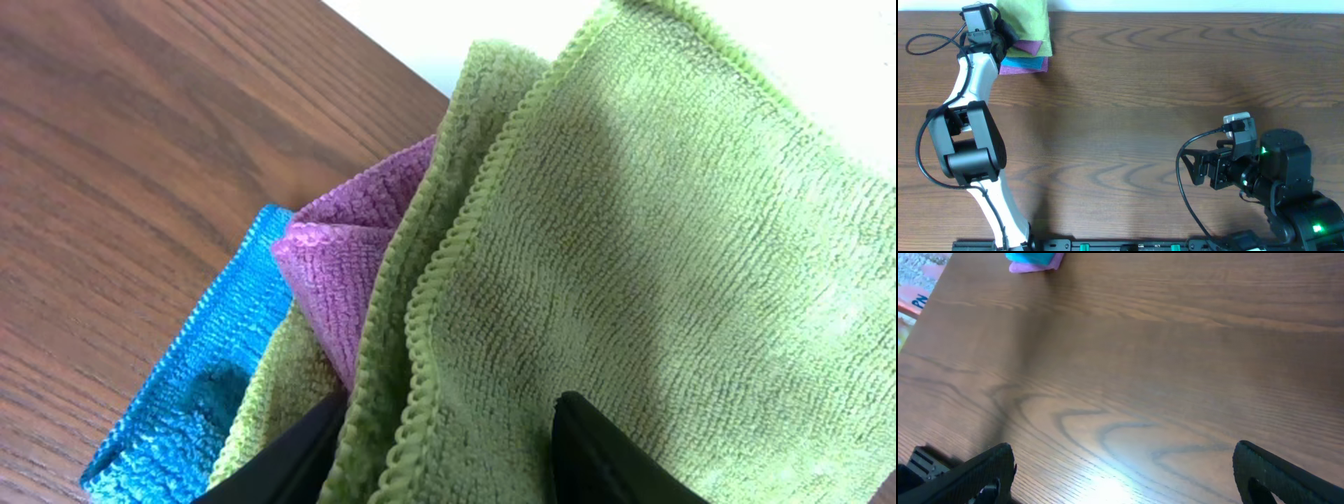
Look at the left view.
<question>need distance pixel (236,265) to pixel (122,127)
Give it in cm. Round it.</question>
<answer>about 9 cm</answer>
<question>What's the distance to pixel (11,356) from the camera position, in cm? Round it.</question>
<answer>about 16 cm</answer>
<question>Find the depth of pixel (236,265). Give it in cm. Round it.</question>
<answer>about 16 cm</answer>
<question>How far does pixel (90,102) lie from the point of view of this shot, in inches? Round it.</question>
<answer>about 7 in</answer>
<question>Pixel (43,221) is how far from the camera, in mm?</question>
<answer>about 171 mm</answer>
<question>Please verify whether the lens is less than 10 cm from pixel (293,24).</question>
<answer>no</answer>
